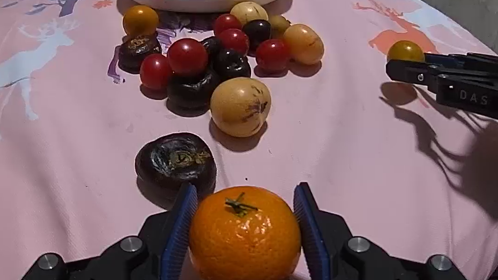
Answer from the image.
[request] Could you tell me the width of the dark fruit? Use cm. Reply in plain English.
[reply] The dark fruit measures 4.7 cm across.
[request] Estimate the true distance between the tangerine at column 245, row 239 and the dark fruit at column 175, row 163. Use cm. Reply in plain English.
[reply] The segment joining the tangerine and the dark fruit has a length of 7.7 cm.
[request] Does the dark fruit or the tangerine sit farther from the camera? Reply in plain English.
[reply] Between the dark fruit and the tangerine, the object deeper in the scene is the dark fruit.
